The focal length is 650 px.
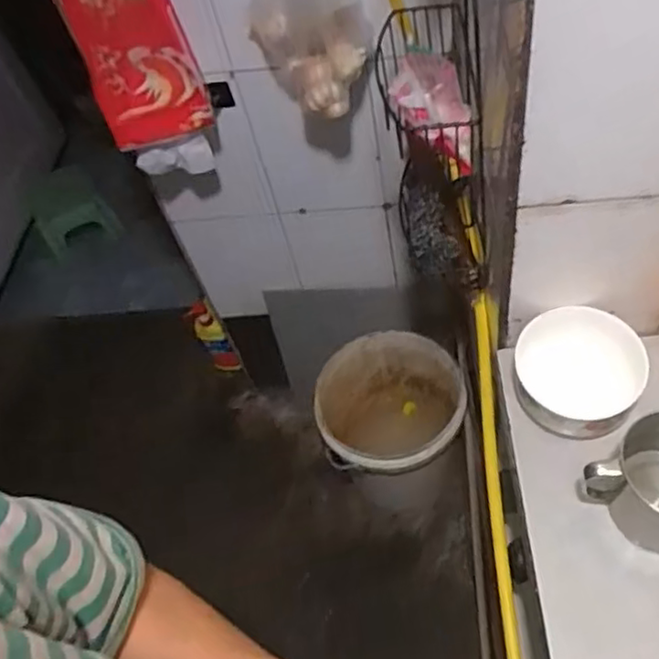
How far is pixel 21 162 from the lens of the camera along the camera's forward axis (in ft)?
6.796

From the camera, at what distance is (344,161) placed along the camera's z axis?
1.112 m

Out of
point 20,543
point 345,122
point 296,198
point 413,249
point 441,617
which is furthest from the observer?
point 441,617

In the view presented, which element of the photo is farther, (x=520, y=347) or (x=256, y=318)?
(x=256, y=318)

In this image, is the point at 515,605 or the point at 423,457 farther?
the point at 423,457

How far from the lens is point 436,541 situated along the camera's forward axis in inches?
56.56

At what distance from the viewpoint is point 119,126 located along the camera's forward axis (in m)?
0.926

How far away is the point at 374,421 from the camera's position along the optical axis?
1.540m

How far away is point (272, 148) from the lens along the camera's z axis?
1100 mm

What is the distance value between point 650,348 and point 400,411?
78.1 cm

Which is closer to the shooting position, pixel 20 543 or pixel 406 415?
pixel 20 543

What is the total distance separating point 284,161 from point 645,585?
827 mm

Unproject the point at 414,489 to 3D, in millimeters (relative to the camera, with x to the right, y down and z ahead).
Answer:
(193, 351, 1459)

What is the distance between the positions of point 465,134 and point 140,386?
137.7 centimetres

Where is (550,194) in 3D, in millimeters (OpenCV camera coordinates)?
(216, -133, 608)

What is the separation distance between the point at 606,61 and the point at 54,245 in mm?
1877

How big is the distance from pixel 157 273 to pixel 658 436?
1769 millimetres

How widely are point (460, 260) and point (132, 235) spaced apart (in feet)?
5.184

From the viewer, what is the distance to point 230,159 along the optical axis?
1128 millimetres

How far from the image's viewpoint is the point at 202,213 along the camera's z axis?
121.4 centimetres

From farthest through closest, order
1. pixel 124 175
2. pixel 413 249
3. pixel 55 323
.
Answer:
pixel 124 175 → pixel 55 323 → pixel 413 249

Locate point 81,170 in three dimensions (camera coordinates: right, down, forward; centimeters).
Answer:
(-74.8, -49.6, 212.4)

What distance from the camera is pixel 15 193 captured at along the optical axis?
202.4cm
